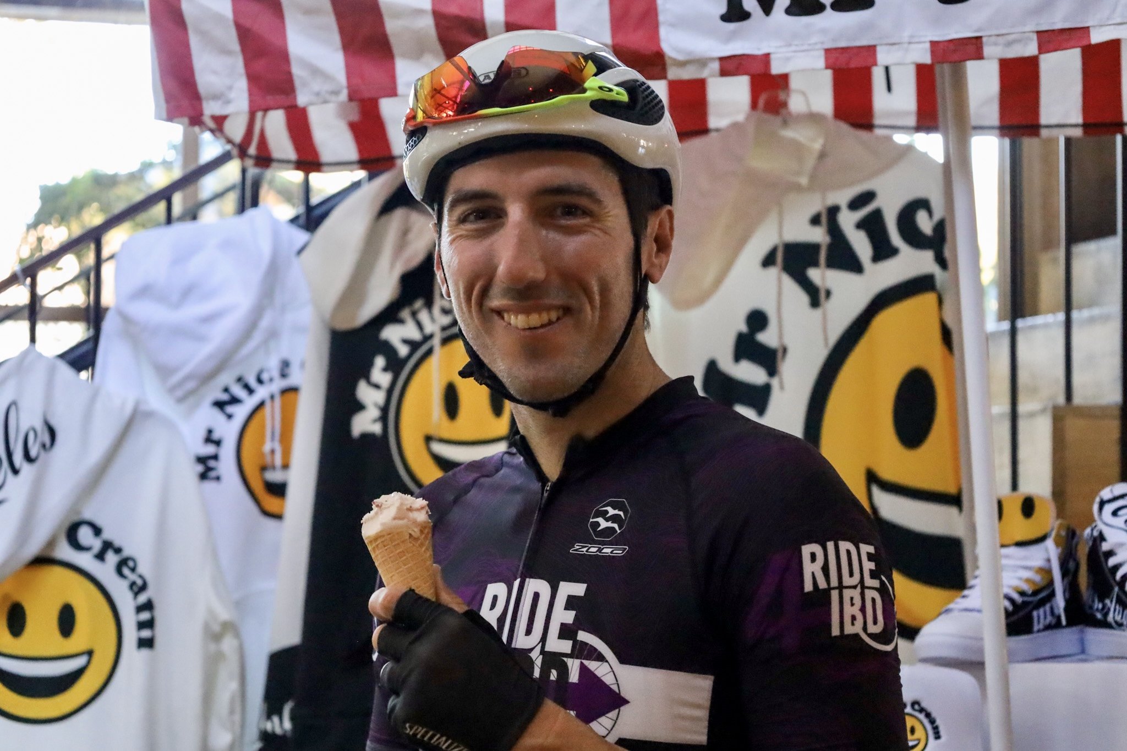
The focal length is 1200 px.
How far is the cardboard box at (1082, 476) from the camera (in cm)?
337.1
